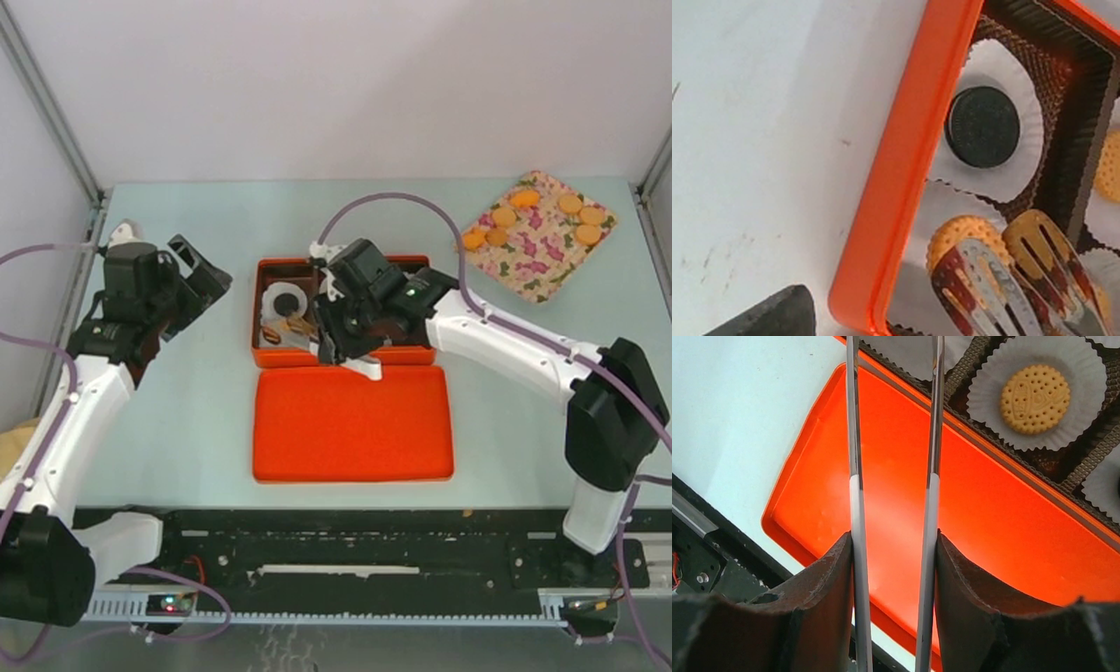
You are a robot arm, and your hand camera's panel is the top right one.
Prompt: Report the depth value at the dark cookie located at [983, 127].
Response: About 36.0 centimeters

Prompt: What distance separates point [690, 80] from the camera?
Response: About 31.0 centimeters

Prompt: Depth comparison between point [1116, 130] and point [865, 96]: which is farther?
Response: Point [1116, 130]

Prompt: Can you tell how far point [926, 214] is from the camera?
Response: About 34.4 centimeters

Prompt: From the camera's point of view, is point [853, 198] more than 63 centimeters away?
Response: No

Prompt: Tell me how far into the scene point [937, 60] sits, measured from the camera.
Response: About 32.6 centimeters

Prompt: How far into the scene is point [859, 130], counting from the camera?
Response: About 34.4 centimeters

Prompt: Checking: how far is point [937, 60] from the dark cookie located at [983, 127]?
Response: About 5.4 centimeters

